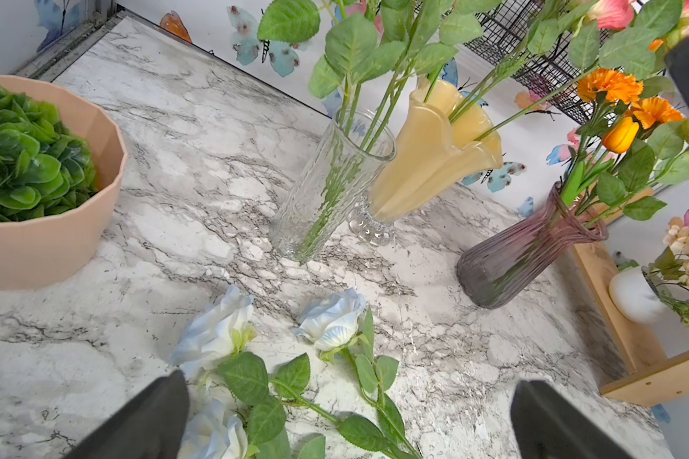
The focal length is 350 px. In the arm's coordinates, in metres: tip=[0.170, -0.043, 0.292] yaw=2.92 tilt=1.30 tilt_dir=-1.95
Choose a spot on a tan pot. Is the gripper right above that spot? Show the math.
Tan pot: at (7, 256)
Going straight down, the gripper lands: below the picture
Error right in the picture ≈ -0.163 m
Error up in the picture ≈ 0.120 m
Picture right, in the arm's axes = (cos(yaw), sin(yaw)) = (cos(2.92), sin(2.92)) = (-0.976, 0.220)
Picture up, in the arm's axes = (-sin(yaw), cos(yaw)) = (-0.220, -0.976)
Move = error right * picture right + error up * picture up = -0.163 * (-0.976, 0.220) + 0.120 * (-0.220, -0.976) = (0.133, -0.153) m
New position = tip + move = (0.170, -0.043) + (0.133, -0.153) = (0.303, -0.196) m
Length of the move = sqrt(0.133^2 + (-0.153)^2) = 0.203 m
Lined up (within 0.02 m)? 0.203 >= 0.02, so no
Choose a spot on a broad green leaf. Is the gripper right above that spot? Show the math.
Broad green leaf: at (289, 21)
Going straight down, the gripper lands: below the picture
Error right in the picture ≈ -0.040 m
Error up in the picture ≈ 0.254 m
Picture right, in the arm's axes = (cos(yaw), sin(yaw)) = (cos(2.92), sin(2.92)) = (-0.976, 0.220)
Picture up, in the arm's axes = (-sin(yaw), cos(yaw)) = (-0.220, -0.976)
Move = error right * picture right + error up * picture up = -0.040 * (-0.976, 0.220) + 0.254 * (-0.220, -0.976) = (-0.017, -0.257) m
New position = tip + move = (0.170, -0.043) + (-0.017, -0.257) = (0.153, -0.300) m
Length of the move = sqrt((-0.017)^2 + (-0.257)^2) = 0.258 m
Lined up (within 0.02 m)? 0.258 >= 0.02, so no
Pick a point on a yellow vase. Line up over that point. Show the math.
Yellow vase: at (439, 153)
Going straight down, the gripper lands: below the picture
Error right in the picture ≈ 0.168 m
Error up in the picture ≈ 0.290 m
Picture right, in the arm's axes = (cos(yaw), sin(yaw)) = (cos(2.92), sin(2.92)) = (-0.976, 0.220)
Picture up, in the arm's axes = (-sin(yaw), cos(yaw)) = (-0.220, -0.976)
Move = error right * picture right + error up * picture up = 0.168 * (-0.976, 0.220) + 0.290 * (-0.220, -0.976) = (-0.228, -0.246) m
New position = tip + move = (0.170, -0.043) + (-0.228, -0.246) = (-0.058, -0.289) m
Length of the move = sqrt((-0.228)^2 + (-0.246)^2) = 0.335 m
Lined up already (within 0.02 m)? 0.335 >= 0.02, so no
